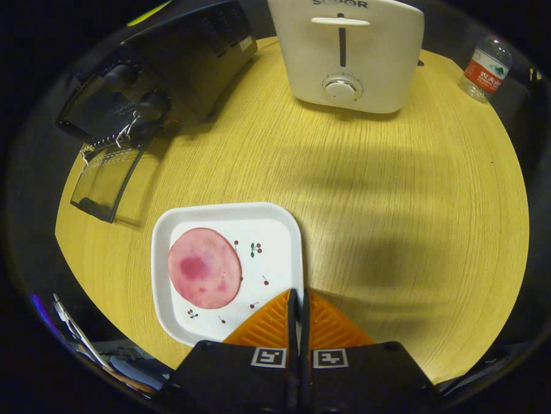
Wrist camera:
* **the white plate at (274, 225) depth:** 16.0 centimetres.
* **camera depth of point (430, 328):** 9.4 centimetres.
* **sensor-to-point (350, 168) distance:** 16.5 centimetres.
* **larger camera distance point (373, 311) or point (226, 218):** Point (226, 218).
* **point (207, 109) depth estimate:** 21.4 centimetres.
